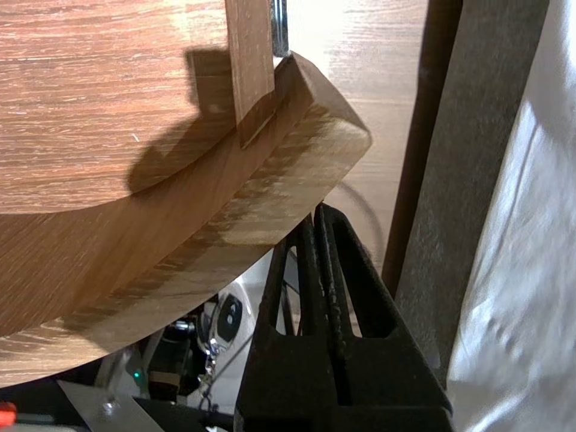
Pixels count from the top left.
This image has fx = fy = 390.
How far are the surface at column 570, row 400 and the surface at column 362, row 94 from each other (centimetres)? Answer in JSON. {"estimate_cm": 52.6}
Could you check if the surface at column 534, row 310 is closer to the camera than 20 cm? Answer in JSON. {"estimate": false}
Roughly how far is the surface at column 537, row 170 from the surface at column 534, row 310 in the actual scene (centimetres)? Answer in JSON. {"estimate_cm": 12.8}
Between the surface at column 357, row 26 and the surface at column 383, row 157, how far is it (centimetres)? Answer in JSON. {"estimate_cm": 24.3}
Identify the one closer to the camera: the surface at column 537, row 170 or the surface at column 437, row 293. Answer in JSON. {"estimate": "surface at column 537, row 170"}
Estimate the distance from the camera to the surface at column 570, row 400. (in centimetres) Answer in JSON. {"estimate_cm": 32.6}
Report the depth value at the surface at column 362, row 94. (in centimetres) Answer in JSON. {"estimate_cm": 69.0}
